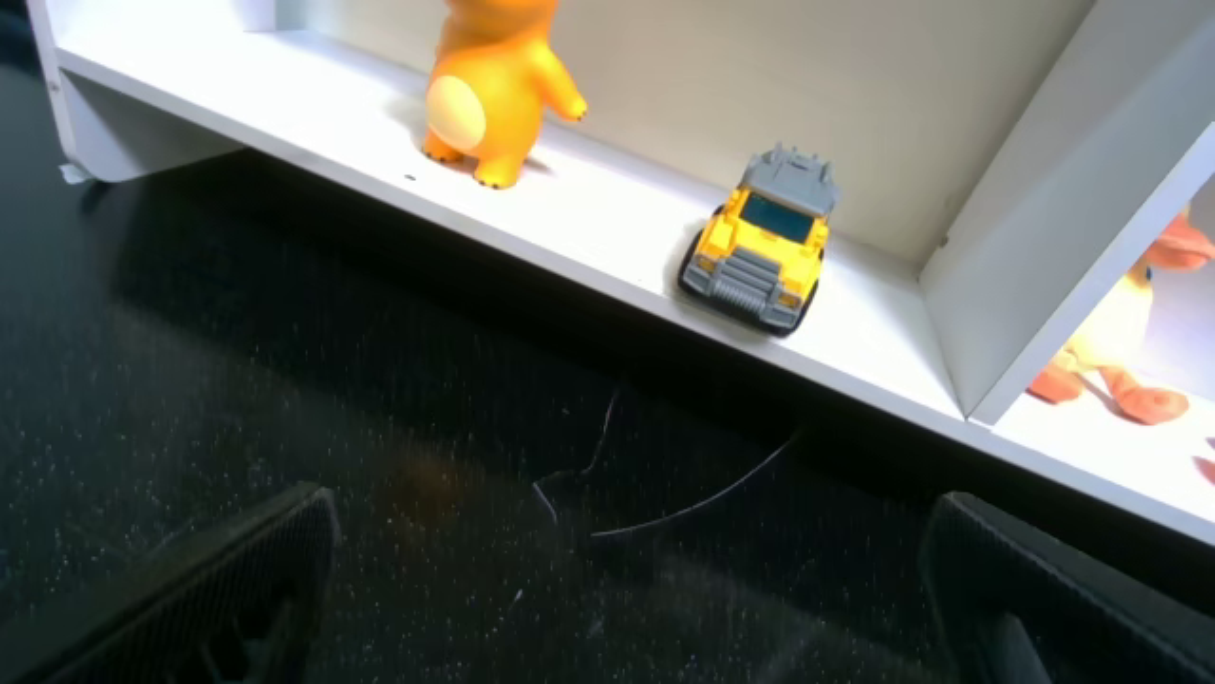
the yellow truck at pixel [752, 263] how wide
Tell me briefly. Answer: To fit around the yellow truck at pixel [752, 263], the fingers should spread 53 millimetres.
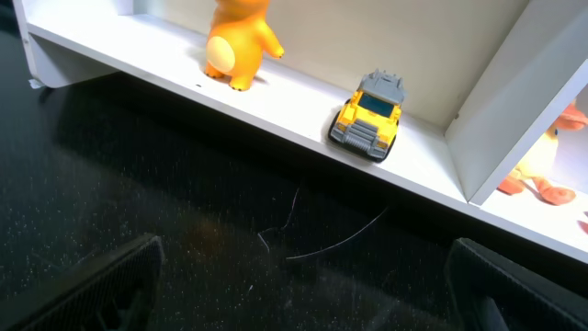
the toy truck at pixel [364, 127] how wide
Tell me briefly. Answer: To fit around the toy truck at pixel [364, 127], the fingers should spread 53 millimetres.
